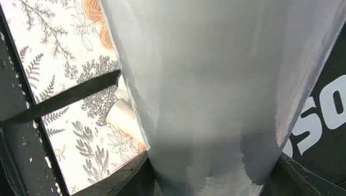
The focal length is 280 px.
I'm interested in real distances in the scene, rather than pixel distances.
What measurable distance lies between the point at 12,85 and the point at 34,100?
0.032m

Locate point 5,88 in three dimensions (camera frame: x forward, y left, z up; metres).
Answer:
(0.375, 0.203, 0.010)

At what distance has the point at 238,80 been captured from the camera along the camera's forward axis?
71mm

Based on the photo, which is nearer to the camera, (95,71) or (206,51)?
(206,51)

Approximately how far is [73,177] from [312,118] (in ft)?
0.980

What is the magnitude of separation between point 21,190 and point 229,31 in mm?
388

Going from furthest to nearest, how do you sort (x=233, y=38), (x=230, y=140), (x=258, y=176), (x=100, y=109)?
(x=100, y=109) > (x=258, y=176) > (x=230, y=140) > (x=233, y=38)

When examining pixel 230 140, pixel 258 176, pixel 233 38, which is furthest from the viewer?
pixel 258 176

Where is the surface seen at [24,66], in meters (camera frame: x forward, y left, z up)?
(0.374, 0.180, 0.038)

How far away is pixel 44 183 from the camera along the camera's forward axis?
1.194 ft

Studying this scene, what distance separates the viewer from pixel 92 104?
1.182ft

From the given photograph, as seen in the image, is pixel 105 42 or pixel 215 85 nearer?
pixel 215 85

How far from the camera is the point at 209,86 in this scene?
0.074 m

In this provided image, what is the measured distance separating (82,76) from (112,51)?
4.9 cm

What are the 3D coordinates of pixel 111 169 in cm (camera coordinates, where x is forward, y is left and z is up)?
(35.4, 7.5, -9.0)

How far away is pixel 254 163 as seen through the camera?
103 mm

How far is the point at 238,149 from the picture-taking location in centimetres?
9.3

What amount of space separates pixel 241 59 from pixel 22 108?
36.4 cm

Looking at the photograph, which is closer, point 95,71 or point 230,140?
point 230,140

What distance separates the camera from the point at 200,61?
69 mm

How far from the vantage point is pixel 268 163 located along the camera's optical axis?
0.107m

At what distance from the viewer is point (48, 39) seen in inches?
14.59

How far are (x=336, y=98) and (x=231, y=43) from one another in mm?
281
